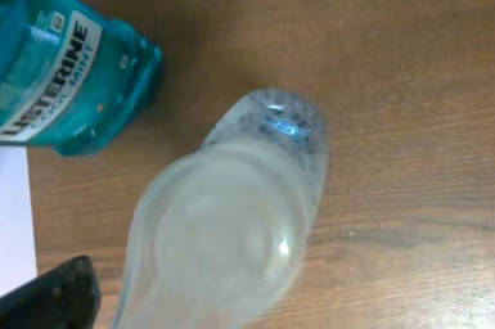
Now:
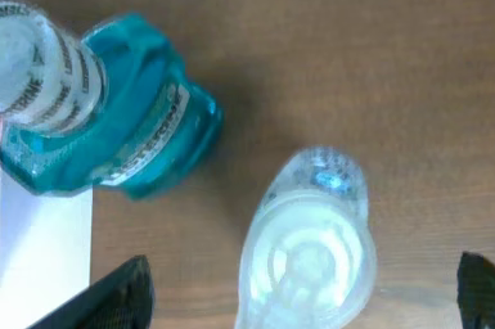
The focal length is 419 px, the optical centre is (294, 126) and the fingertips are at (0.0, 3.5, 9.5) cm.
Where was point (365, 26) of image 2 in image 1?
out of view
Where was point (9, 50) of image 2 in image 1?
out of view
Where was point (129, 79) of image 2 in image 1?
out of view
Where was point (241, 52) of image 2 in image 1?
out of view
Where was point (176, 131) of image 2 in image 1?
[91, 73]
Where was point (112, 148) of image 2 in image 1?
out of view
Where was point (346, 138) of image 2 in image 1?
[305, 70]
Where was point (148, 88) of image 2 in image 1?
[17, 17]
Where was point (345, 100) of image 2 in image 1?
[302, 28]
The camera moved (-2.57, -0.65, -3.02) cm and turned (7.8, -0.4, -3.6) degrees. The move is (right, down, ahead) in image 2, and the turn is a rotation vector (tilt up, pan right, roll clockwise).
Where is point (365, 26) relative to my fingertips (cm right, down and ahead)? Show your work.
In image 1: out of view, so can't triangulate
Depth ≈ 29.8 cm
Right of the camera = (x - centre x) * depth / focal length = (365 - 294) * 29.8 / 419 = 5.0 cm
Down from the camera = (y - centre y) * depth / focal length = (26 - 126) * 29.8 / 419 = -7.1 cm
Offset = (right, down, depth) - fingertips = (5.0, -7.1, 29.8) - (0.0, 3.5, 9.5) = (5.0, -10.6, 20.3) cm
Between the fingers? no
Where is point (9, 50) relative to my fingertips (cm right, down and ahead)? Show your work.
In image 1: out of view, so can't triangulate
Depth ≈ 10.7 cm
Right of the camera = (x - centre x) * depth / focal length = (9 - 294) * 10.7 / 419 = -7.3 cm
Down from the camera = (y - centre y) * depth / focal length = (50 - 126) * 10.7 / 419 = -1.9 cm
Offset = (right, down, depth) - fingertips = (-7.3, -1.9, 10.7) - (0.0, 3.5, 9.5) = (-7.3, -5.4, 1.2) cm
Between the fingers? no
